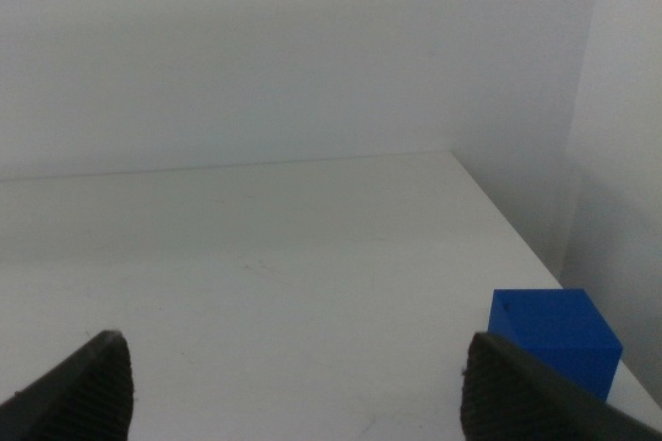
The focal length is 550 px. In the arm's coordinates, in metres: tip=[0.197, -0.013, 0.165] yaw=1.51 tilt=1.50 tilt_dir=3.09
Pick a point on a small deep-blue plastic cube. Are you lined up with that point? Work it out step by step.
Small deep-blue plastic cube: at (554, 337)
Going straight down, the gripper lands: below the image
Offset right in the image ≈ 0.131 m
Offset up in the image ≈ 0.140 m
Image right, in the arm's axes = (cos(yaw), sin(yaw)) = (cos(1.51), sin(1.51)) = (0.061, 0.998)
Image up, in the arm's axes = (-sin(yaw), cos(yaw)) = (-0.998, 0.061)
Move = offset right × image right + offset up × image up = 0.131 × (0.061, 0.998) + 0.140 × (-0.998, 0.061) = (-0.132, 0.139) m
Target = tip + move = (0.197, -0.013) + (-0.132, 0.139) = (0.065, 0.126) m
Length of the move = √((-0.132)² + 0.139²) = 0.192 m
Lined up (within 0.02 m)? 0.192 ≥ 0.02, so no
